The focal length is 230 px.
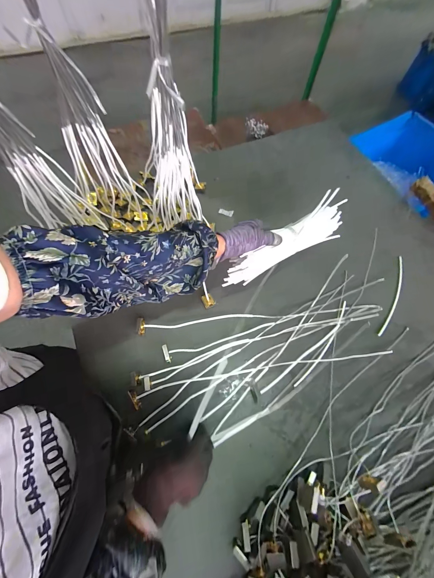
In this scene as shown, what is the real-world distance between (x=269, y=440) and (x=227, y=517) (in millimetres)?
144

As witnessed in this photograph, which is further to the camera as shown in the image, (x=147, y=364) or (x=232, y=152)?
(x=232, y=152)

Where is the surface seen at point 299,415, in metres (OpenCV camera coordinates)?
(0.170, 0.260, 0.481)

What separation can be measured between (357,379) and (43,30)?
0.773 metres

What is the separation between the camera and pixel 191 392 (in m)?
0.474

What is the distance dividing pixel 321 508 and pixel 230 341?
12.08 inches

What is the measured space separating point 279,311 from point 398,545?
1.385 feet

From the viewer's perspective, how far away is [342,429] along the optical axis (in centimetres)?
46.9

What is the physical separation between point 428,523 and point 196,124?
6.926ft

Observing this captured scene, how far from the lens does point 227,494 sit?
43.7 centimetres

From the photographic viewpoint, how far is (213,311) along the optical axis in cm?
55.7

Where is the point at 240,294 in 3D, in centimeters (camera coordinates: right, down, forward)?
(5.7, 1.3, 56.6)

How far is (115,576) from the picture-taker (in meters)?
0.280

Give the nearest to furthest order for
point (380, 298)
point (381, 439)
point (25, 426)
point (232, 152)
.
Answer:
1. point (25, 426)
2. point (381, 439)
3. point (380, 298)
4. point (232, 152)

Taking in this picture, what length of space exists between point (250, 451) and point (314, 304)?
0.345 meters

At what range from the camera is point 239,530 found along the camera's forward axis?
401 millimetres

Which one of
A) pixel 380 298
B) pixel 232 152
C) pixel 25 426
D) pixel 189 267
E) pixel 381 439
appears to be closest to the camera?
pixel 25 426

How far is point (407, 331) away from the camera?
55.1 cm

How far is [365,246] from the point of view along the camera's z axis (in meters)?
0.633

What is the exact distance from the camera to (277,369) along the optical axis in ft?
1.659

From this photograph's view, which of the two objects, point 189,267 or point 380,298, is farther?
point 380,298

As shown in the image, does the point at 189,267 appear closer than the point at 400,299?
Yes

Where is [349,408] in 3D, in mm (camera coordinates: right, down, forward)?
(274, 247, 484)
